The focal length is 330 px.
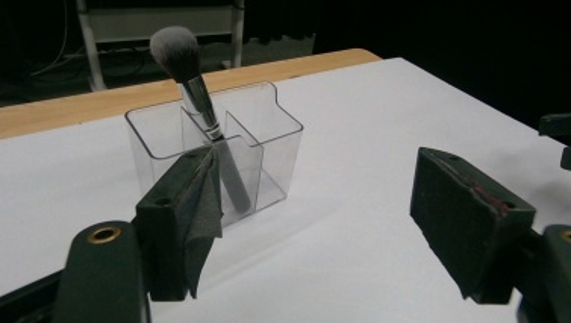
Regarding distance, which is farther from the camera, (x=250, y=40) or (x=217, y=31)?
(x=250, y=40)

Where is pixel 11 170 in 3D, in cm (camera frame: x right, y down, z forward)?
(-25.8, 0.9, 30.7)

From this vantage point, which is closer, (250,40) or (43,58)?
(43,58)

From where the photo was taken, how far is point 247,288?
0.839 ft

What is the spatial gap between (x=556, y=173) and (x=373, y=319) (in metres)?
0.37

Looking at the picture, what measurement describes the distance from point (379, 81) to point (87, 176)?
1.540 feet

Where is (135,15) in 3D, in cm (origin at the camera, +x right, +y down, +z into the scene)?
(-69.8, -67.7, 150.6)

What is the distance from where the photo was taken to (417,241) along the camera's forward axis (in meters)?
0.32

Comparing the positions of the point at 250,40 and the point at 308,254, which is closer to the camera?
the point at 308,254

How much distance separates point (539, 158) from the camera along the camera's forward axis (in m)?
0.47

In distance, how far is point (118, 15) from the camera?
1464mm

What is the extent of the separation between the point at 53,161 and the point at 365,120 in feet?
1.25

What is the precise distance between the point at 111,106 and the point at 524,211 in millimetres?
474

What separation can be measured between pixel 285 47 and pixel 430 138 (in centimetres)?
210.7

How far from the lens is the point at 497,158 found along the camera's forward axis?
1.477 feet

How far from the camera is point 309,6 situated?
2409mm

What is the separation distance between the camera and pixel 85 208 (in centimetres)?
28.8

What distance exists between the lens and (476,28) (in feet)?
2.86

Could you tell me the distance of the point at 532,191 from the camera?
15.91 inches

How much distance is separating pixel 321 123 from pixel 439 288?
246 mm

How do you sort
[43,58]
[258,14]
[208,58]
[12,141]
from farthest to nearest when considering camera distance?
1. [258,14]
2. [208,58]
3. [43,58]
4. [12,141]

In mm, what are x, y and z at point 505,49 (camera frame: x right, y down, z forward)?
(555, -284, 821)

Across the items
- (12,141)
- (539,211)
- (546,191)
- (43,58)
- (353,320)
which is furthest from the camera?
(43,58)
